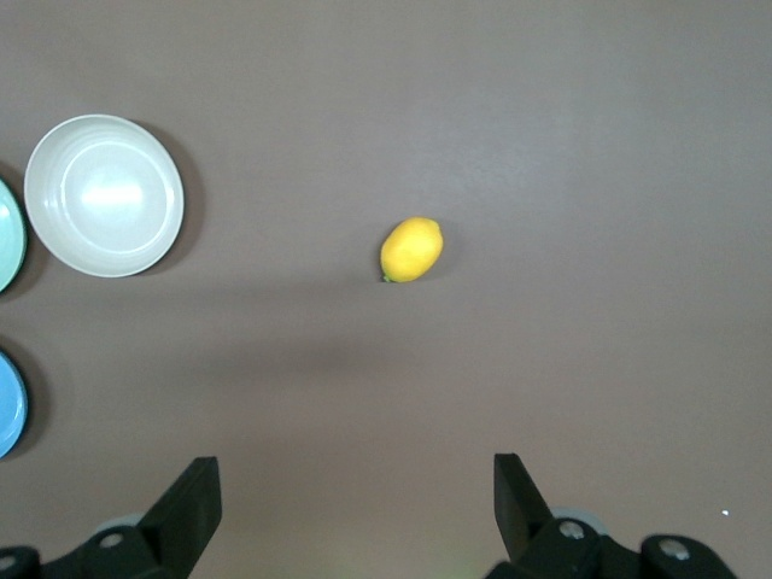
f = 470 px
Operator: Is the lemon less than 50 cm from the gripper's fingertips? Answer yes or no.
Robot: yes
